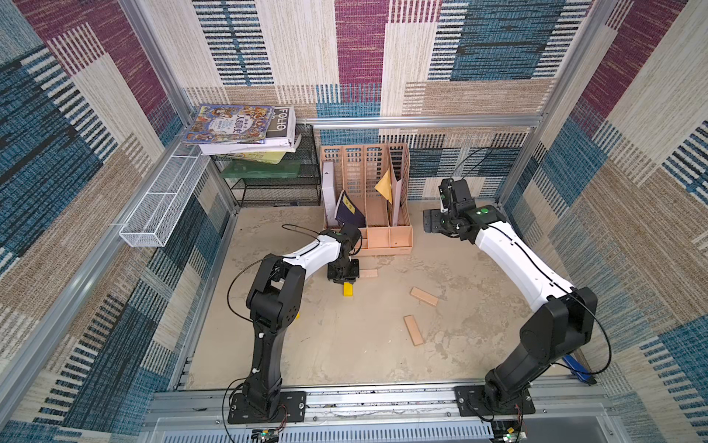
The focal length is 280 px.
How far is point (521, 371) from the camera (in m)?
0.58
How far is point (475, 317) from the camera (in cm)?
90.7
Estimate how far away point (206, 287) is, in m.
1.04
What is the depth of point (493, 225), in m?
0.57
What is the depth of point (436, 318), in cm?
90.5
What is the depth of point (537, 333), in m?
0.48
